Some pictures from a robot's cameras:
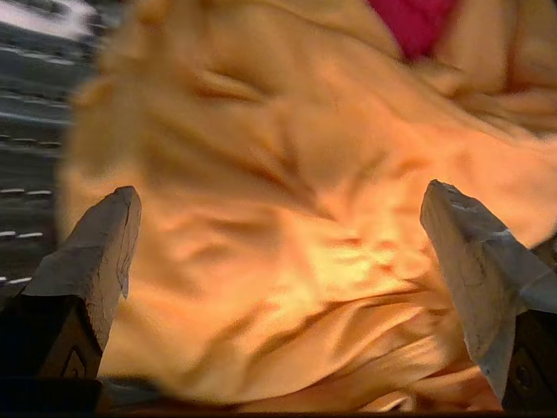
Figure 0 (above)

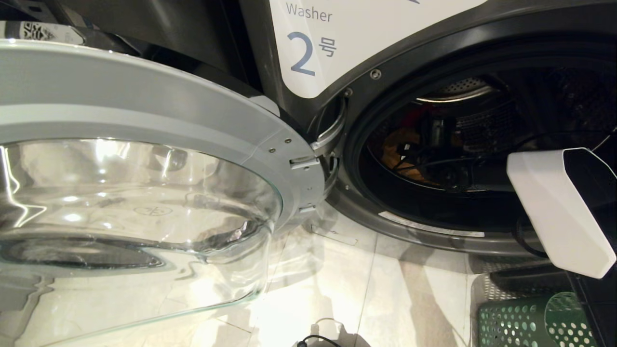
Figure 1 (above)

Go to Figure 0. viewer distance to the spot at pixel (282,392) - 15 cm
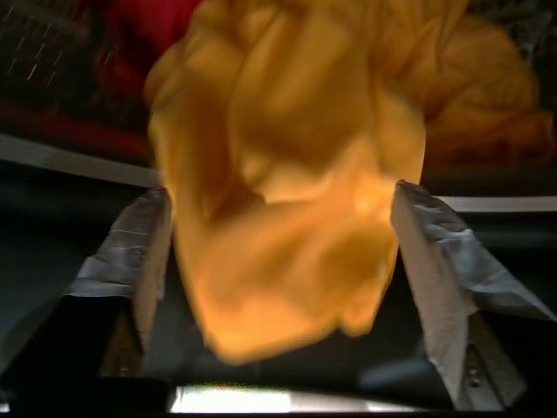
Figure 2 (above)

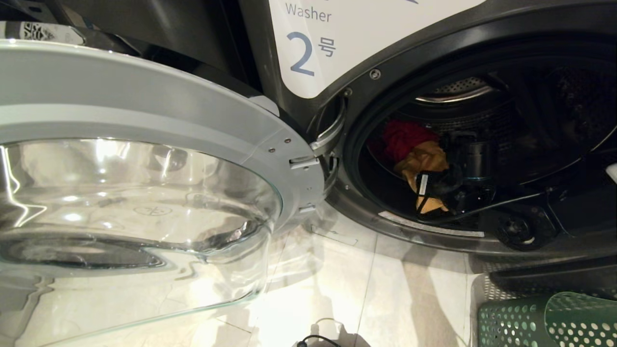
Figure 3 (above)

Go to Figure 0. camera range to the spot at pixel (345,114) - 14 cm
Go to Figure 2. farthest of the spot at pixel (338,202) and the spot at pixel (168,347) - The spot at pixel (168,347)
